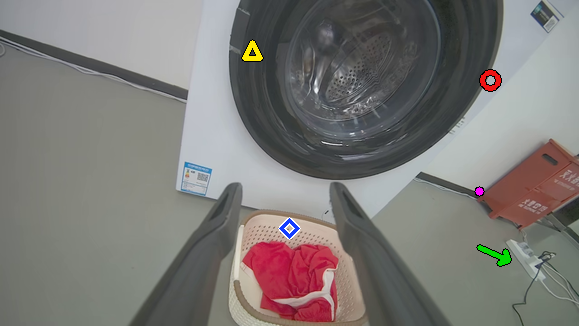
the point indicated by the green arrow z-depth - 39.5 inches
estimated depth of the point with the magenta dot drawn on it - 54.2 inches
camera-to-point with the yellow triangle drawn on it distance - 15.1 inches
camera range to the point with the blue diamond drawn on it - 22.6 inches
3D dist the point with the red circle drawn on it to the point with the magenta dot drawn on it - 51.2 inches
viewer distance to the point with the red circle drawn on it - 17.3 inches
